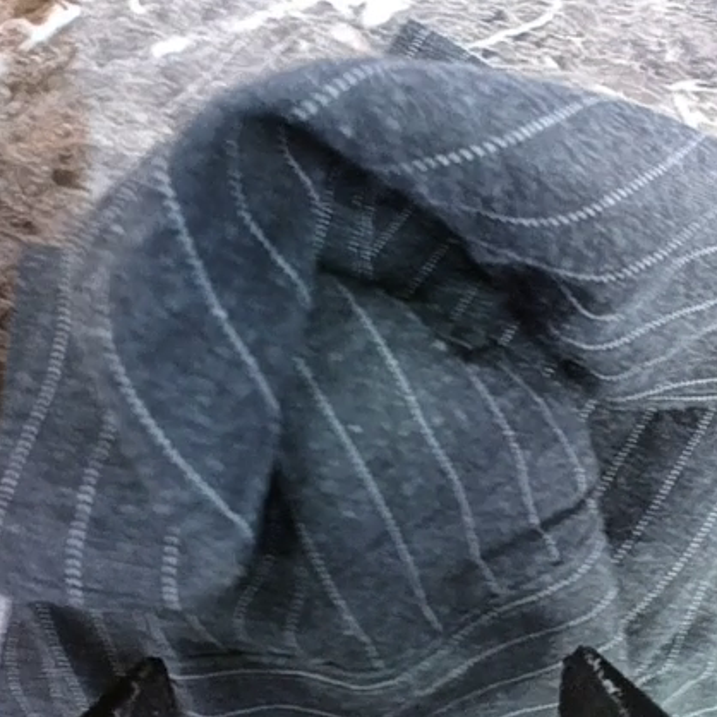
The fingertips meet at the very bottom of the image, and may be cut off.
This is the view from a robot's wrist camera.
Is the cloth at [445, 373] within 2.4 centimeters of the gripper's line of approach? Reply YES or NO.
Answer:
NO
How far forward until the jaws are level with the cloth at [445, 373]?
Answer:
about 0.5 inches
